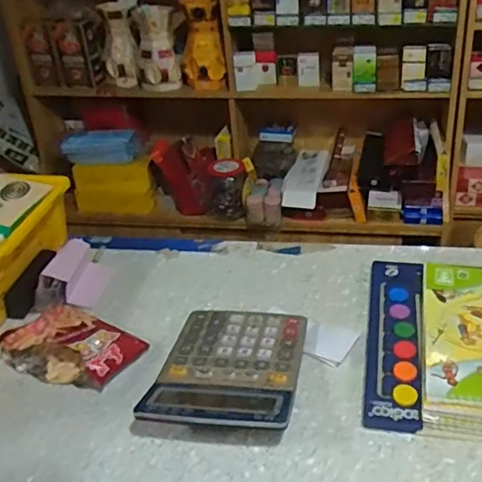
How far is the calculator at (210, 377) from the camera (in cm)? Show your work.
Opposite edges: (134, 406), (293, 406)
Physical size ≈ 18.4 cm
Size in pixels = 293 - 134 = 159 px
Focal length ≈ 540 px
Depth = focal length * physical size / size in pixels = 540 * 18.4 / 159 = 62.5 cm
